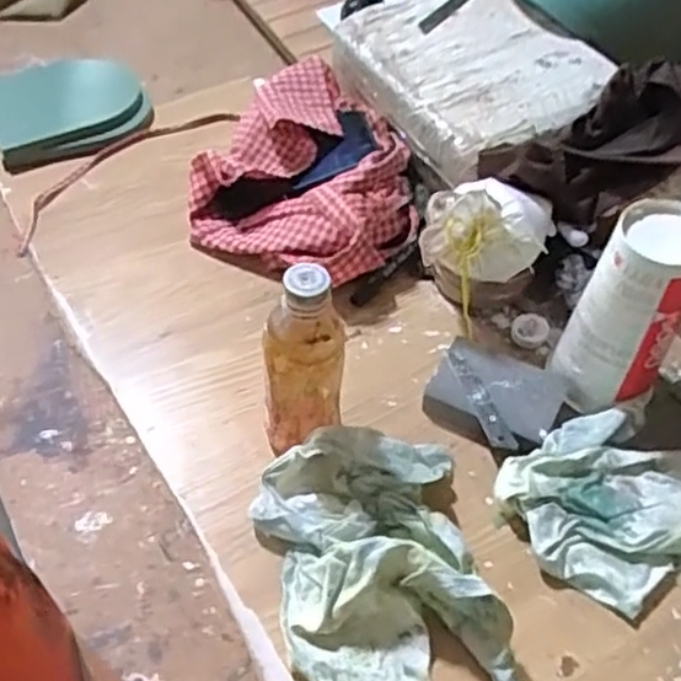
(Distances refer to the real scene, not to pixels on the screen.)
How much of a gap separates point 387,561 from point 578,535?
15.1 cm

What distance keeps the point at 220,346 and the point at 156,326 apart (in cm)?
6.2

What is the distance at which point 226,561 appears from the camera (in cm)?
55.5

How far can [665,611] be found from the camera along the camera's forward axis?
0.546 m

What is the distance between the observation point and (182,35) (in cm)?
105.9

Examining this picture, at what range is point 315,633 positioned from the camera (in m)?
0.510

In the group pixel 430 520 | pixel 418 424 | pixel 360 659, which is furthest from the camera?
pixel 418 424

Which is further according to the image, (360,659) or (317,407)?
(317,407)

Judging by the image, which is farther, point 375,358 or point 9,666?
point 375,358

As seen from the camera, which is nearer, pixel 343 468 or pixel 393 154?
pixel 343 468

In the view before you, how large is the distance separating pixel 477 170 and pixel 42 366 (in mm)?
406

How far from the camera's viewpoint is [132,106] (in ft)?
2.931

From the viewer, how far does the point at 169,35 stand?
1064 mm

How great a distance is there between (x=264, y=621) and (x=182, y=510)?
0.106 meters

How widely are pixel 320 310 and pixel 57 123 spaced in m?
0.509

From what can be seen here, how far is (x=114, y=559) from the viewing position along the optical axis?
0.552 meters

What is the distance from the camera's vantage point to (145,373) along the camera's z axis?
26.09 inches

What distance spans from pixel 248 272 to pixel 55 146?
292 millimetres

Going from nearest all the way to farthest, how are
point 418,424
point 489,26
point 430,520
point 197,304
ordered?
1. point 430,520
2. point 418,424
3. point 197,304
4. point 489,26

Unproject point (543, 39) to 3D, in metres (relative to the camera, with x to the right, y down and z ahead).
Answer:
(0.205, -0.304, 0.820)

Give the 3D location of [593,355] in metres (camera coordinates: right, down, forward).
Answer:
(0.189, 0.012, 0.604)

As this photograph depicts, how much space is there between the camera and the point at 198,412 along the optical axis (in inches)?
25.15

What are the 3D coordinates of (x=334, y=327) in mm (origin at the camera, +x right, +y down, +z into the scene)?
(-4, -8, 519)
